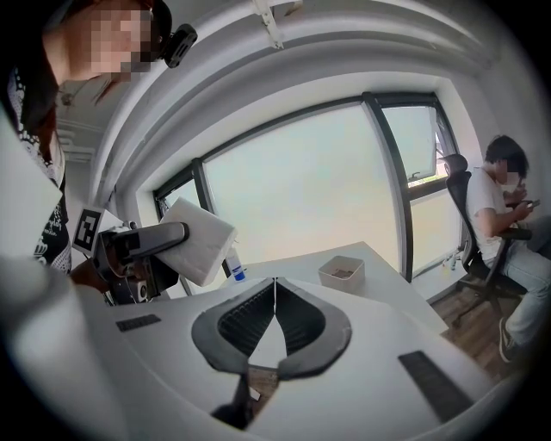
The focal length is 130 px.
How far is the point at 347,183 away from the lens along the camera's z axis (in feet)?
3.093

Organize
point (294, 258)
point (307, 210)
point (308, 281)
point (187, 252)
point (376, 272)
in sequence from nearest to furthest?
point (187, 252) → point (376, 272) → point (308, 281) → point (294, 258) → point (307, 210)

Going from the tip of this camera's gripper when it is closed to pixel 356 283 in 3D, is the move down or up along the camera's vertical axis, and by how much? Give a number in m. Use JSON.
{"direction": "down", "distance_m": 0.154}

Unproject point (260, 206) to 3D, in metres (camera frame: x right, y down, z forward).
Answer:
(-0.144, -0.099, 1.131)

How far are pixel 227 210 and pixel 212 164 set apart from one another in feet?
1.679

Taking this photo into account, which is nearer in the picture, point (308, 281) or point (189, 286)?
point (308, 281)

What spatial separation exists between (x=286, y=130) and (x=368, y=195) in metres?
0.871

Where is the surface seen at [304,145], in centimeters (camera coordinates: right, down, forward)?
(22.6, -58.9, 98.2)

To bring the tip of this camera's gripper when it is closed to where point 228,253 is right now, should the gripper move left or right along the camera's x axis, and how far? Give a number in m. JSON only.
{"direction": "left", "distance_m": 0.227}

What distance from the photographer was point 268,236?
1151mm

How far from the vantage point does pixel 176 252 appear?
0.138 metres

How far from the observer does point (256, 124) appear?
944 mm

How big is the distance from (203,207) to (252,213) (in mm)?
486

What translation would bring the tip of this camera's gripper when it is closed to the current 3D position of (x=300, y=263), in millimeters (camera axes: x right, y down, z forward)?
(127, 182, 540)

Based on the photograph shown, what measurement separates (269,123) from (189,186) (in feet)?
3.418

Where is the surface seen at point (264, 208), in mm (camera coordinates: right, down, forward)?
(-105, -76, 1125)

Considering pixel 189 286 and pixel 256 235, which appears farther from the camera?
pixel 189 286

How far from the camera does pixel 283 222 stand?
43.39 inches

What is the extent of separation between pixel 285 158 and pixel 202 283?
1.075m

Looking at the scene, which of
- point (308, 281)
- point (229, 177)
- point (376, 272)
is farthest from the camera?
point (229, 177)

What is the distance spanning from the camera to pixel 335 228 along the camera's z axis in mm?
1009

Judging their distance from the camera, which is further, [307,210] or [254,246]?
[254,246]

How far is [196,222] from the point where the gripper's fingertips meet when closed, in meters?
0.117

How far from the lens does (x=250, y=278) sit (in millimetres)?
616

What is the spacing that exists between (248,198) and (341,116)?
1.087 m

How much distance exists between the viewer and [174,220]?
14.7 cm

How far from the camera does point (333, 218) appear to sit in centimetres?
100.3
